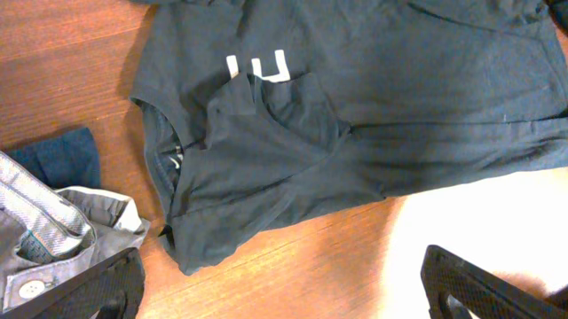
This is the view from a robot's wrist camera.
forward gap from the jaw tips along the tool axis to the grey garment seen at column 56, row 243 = 0.124 m
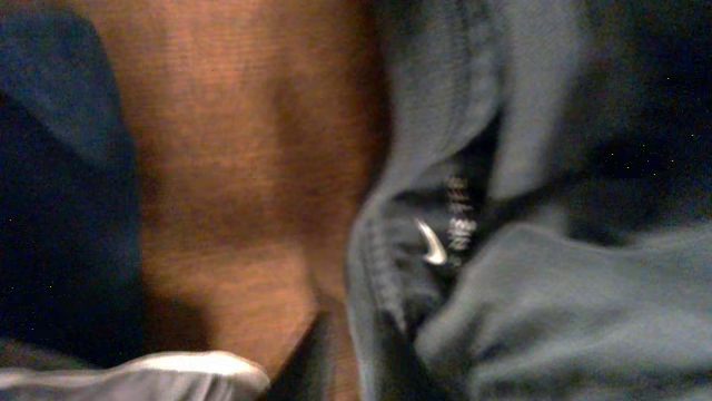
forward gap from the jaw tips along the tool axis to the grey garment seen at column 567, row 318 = 0.022 m
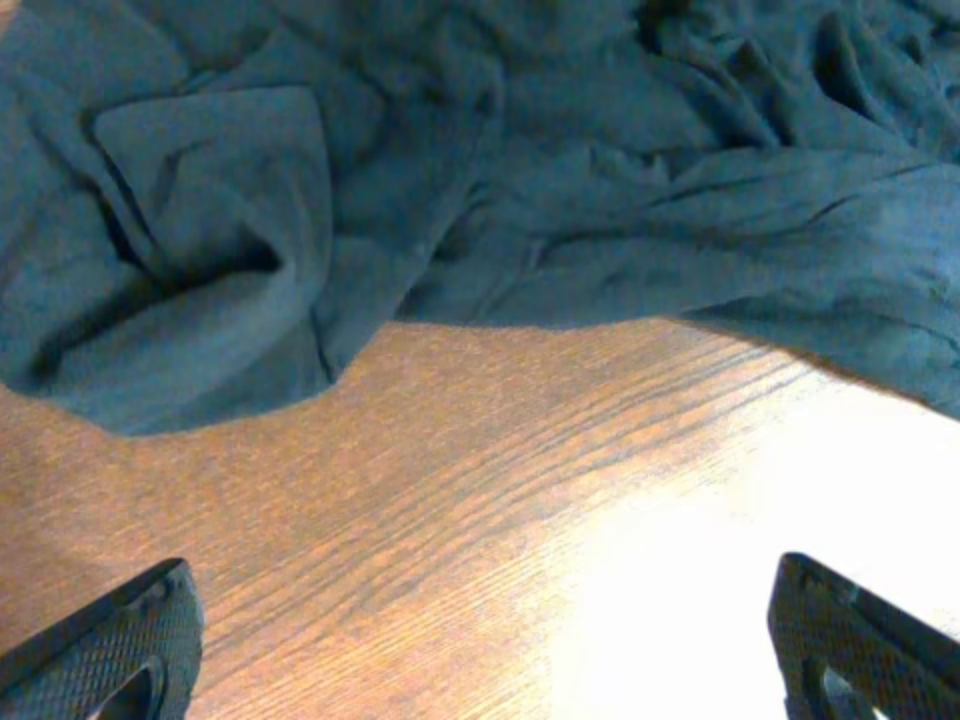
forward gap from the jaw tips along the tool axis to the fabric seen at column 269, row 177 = 0.187 m
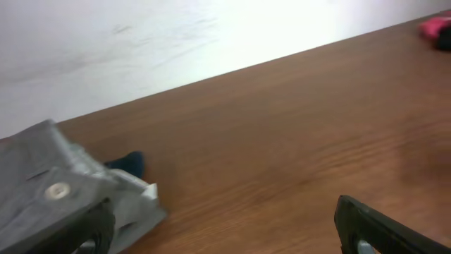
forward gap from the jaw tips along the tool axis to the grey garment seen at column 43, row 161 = 0.165 m
